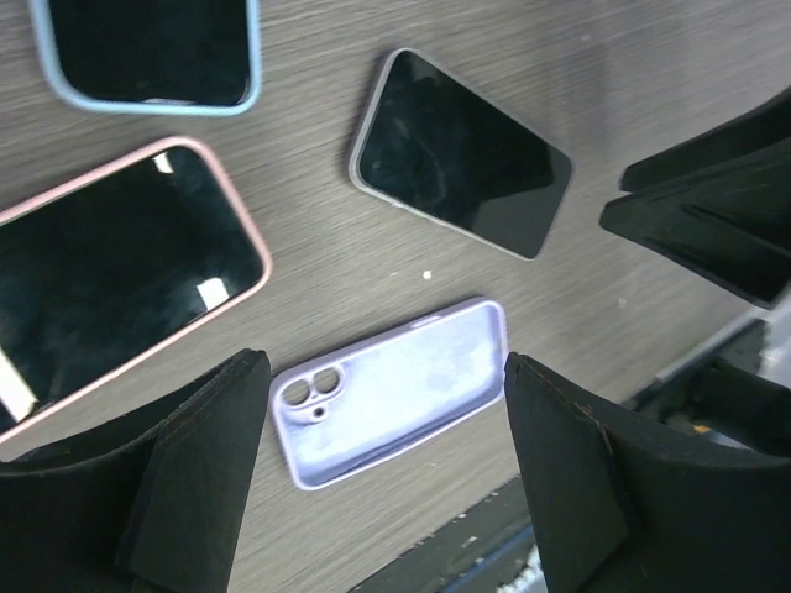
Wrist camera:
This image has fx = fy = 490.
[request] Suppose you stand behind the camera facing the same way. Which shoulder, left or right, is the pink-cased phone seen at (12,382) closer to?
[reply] Left.
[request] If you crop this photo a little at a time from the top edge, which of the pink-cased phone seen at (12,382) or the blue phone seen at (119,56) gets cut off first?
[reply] The blue phone.
